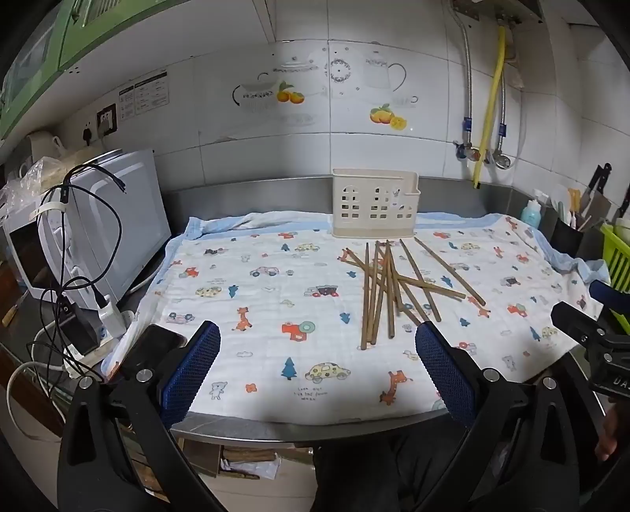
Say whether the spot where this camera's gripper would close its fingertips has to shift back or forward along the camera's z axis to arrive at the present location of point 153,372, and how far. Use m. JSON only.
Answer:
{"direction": "back", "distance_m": 0.068}

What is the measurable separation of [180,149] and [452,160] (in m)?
0.754

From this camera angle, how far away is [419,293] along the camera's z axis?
1.231 feet

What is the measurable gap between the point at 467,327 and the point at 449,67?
655mm

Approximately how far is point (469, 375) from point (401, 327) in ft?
0.885

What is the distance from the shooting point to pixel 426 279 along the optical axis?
40.4cm

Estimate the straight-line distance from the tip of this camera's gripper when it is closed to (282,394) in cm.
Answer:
16.5

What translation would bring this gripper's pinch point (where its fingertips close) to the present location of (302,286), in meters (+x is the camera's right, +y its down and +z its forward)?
(-0.026, 0.017, 0.270)

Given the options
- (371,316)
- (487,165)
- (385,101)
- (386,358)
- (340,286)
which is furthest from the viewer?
(487,165)

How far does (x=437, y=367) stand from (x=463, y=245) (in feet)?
1.705

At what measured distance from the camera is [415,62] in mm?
441

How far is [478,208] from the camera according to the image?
2.137 feet

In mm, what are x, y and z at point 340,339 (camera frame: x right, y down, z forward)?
(29, 111, 305)

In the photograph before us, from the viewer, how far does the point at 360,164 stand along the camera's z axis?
59.0 cm

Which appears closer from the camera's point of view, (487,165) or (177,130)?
(177,130)

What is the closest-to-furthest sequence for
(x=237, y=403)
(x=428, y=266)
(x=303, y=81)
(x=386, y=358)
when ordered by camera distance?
(x=237, y=403) → (x=386, y=358) → (x=428, y=266) → (x=303, y=81)

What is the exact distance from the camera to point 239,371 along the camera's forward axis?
260 mm

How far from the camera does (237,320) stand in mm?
333

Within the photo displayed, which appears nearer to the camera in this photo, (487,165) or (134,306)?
(134,306)

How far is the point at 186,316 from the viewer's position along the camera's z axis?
0.333m

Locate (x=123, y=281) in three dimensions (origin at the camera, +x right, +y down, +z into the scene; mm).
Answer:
(-375, 52, 355)

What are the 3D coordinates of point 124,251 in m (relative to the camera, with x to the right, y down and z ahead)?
(-0.377, -0.008, 0.362)

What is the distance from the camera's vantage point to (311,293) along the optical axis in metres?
0.385

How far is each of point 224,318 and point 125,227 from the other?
28.2 centimetres

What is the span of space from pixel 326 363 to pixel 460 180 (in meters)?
0.636

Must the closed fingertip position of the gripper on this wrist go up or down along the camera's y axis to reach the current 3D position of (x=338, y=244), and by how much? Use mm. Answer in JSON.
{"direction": "up", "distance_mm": 57}

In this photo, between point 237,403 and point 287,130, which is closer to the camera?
point 237,403
